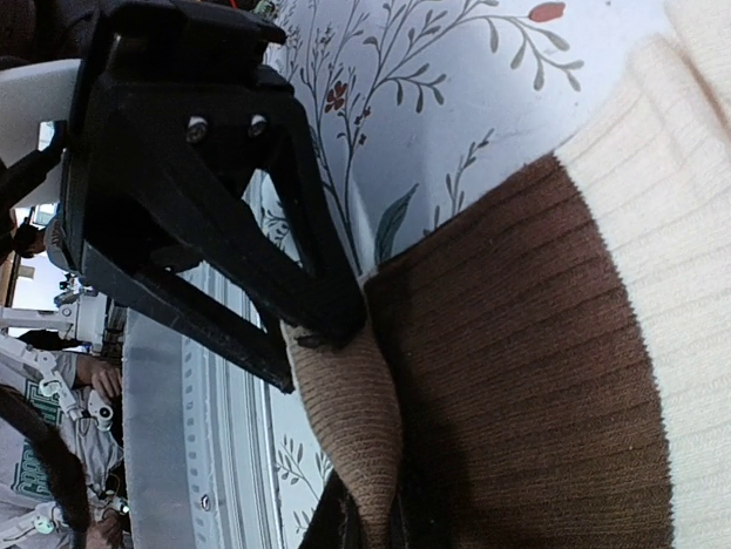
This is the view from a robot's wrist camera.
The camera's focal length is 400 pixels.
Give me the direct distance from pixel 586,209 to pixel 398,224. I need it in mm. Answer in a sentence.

The distance separating pixel 586,209 and pixel 398,224 is roughly 56 mm.

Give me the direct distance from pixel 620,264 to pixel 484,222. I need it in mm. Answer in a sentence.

The distance separating pixel 620,264 and pixel 484,222 is roughly 35 mm.

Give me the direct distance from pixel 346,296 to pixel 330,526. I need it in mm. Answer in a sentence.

The distance separating pixel 346,296 and pixel 330,526 is roughly 55 mm.

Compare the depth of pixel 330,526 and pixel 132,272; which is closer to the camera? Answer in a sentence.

Of pixel 132,272 and pixel 330,526, the one nearer the lens is pixel 330,526.

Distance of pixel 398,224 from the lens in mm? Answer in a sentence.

Pixel 398,224 is at a depth of 116 mm.

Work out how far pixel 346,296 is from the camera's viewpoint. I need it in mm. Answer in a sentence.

Relative to the camera, pixel 346,296 sits at a depth of 100 mm.

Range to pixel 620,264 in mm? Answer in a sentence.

Pixel 620,264 has a depth from the camera of 66 mm.

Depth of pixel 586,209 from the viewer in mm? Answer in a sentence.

The z-distance from the camera to pixel 586,209 is 72 mm.

